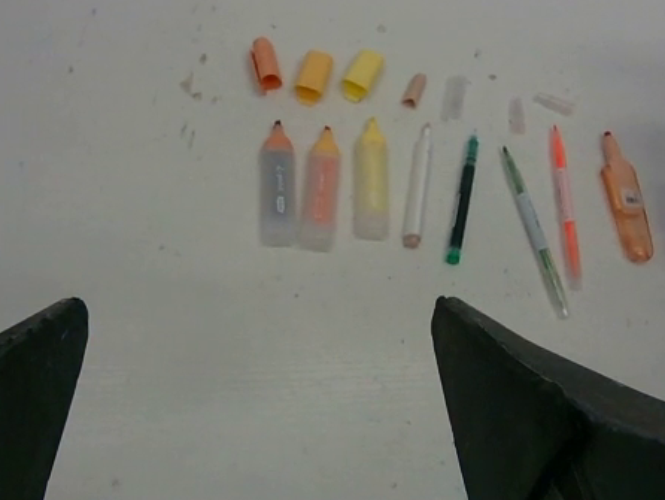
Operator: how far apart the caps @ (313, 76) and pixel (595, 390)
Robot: About 41.0 cm, straight-line.
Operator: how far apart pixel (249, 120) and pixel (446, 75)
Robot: About 18.1 cm, straight-line.
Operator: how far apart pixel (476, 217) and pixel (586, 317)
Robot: About 11.0 cm, straight-line.
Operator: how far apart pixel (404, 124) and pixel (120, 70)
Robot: About 23.8 cm, straight-line.
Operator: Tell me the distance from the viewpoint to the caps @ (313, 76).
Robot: That's 46.5 cm.
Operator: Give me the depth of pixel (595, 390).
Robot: Pixel (595, 390) sits about 9.2 cm away.
